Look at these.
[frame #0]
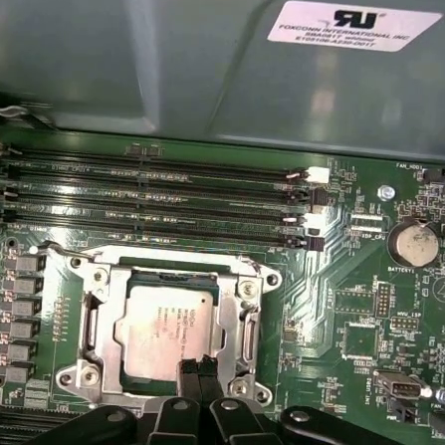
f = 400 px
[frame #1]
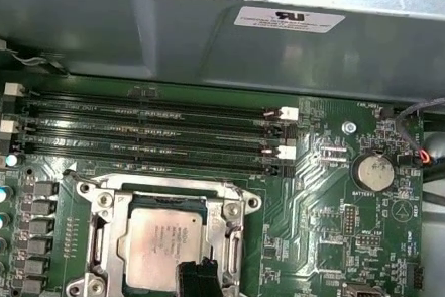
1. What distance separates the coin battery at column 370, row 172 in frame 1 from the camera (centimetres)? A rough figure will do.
Depth: 22 cm.
